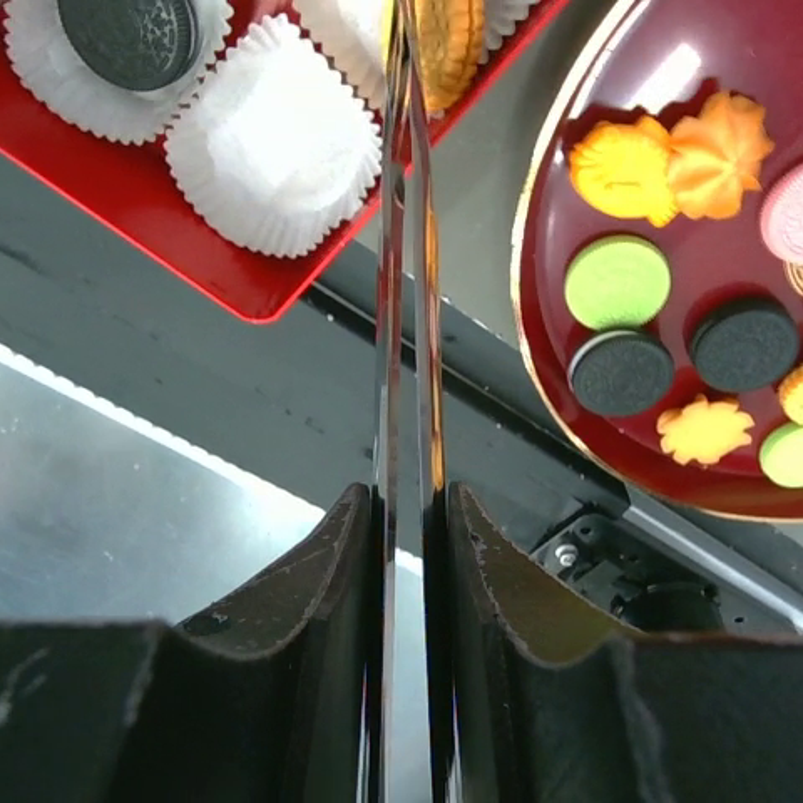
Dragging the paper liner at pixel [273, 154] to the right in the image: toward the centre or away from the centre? toward the centre
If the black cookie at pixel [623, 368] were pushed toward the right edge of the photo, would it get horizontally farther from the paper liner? yes
